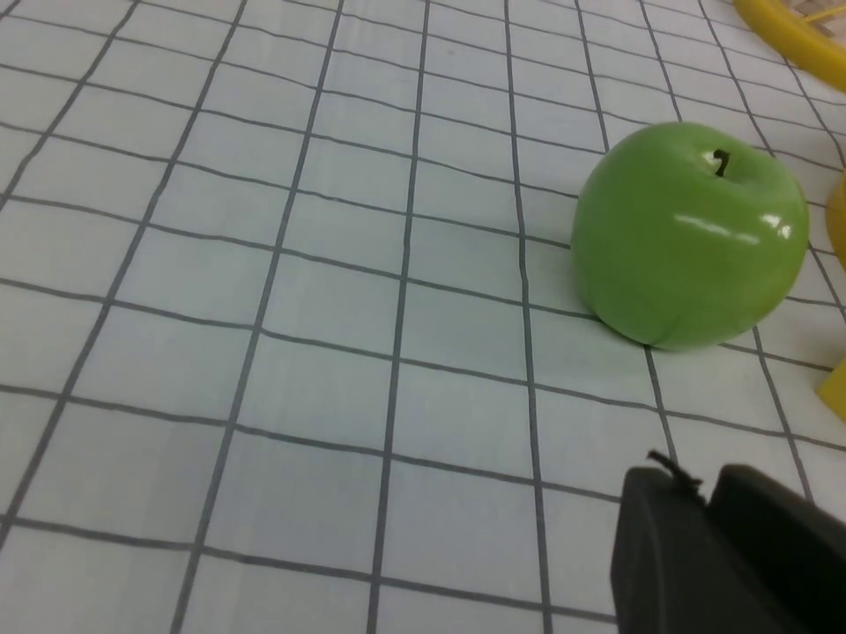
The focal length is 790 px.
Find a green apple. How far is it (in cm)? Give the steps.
Position in the image: (692, 208)
Edge pixels: (583, 188), (788, 290)
Size in the image = √((788 − 583)² + (290 − 188)²) = 229 px
Actual size ≈ 7.7 cm
Distance from the camera = focal length × actual size ÷ size in the image = 790 × 7.7 ÷ 229 = 26.6 cm
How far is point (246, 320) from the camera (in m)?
0.271
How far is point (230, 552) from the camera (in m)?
0.215
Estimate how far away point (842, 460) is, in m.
0.285
